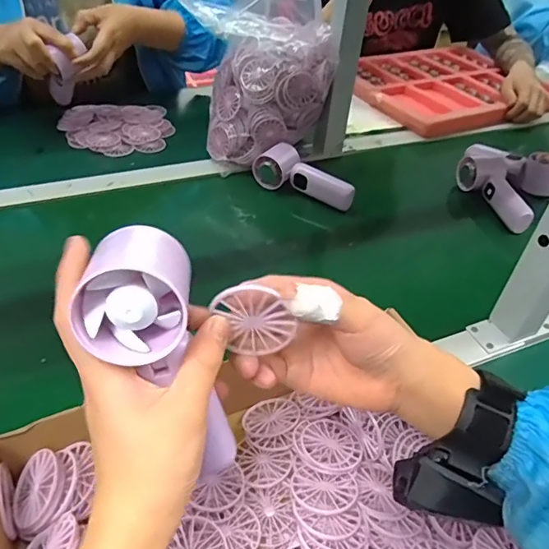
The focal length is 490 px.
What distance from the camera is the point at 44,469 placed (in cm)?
35.3

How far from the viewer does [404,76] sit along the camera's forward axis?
42.76 inches

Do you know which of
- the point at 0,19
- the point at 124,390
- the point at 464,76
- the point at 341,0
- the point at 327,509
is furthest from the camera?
the point at 464,76

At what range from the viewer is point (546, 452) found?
0.279 meters

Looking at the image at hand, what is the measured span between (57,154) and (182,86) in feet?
1.284

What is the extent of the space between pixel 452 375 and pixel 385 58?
1024mm

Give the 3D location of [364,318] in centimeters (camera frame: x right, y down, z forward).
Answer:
(5.2, 2.6, 28.6)

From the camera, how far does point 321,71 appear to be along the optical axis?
707mm

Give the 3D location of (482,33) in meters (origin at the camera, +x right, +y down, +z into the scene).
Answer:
(0.500, -0.578, 1.180)

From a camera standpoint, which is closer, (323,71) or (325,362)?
(325,362)

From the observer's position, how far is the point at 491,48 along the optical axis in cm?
118.8

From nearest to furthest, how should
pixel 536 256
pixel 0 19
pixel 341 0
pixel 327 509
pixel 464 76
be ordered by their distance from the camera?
1. pixel 327 509
2. pixel 536 256
3. pixel 341 0
4. pixel 0 19
5. pixel 464 76

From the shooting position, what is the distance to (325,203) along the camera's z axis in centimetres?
72.7

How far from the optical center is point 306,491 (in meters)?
0.377

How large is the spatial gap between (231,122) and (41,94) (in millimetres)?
372

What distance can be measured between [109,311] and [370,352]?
0.149 meters

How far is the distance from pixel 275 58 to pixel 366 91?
35.0 cm

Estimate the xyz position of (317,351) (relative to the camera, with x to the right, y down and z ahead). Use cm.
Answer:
(2.8, 5.0, 32.3)

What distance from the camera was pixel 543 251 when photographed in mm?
476

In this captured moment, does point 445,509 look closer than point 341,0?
Yes

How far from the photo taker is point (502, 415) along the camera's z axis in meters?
0.298

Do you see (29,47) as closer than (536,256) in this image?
No

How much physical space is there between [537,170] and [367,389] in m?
0.633
